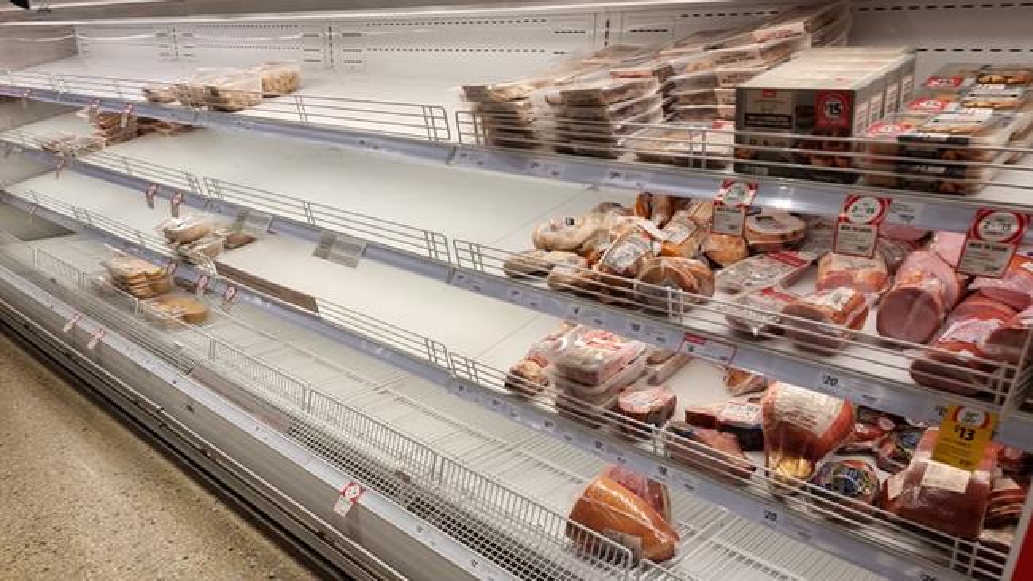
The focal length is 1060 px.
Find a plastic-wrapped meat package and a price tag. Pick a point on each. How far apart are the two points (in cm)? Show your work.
Plastic-wrapped meat package: pixel (941, 491), depth ≈ 173.1 cm
Price tag: pixel (963, 437), depth ≈ 157.4 cm
Difference in the image plane ≈ 11.4 cm
Depth difference = 173.1 − 157.4 = 15.7 cm
Distance = √(difference in the image plane² + depth difference²) = √(11.4² + 15.7²) = 19.4 cm
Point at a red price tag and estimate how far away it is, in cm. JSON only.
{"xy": [992, 242], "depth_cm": 150.9}
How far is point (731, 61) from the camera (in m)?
2.060
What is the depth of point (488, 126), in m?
2.208
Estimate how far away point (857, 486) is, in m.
1.899
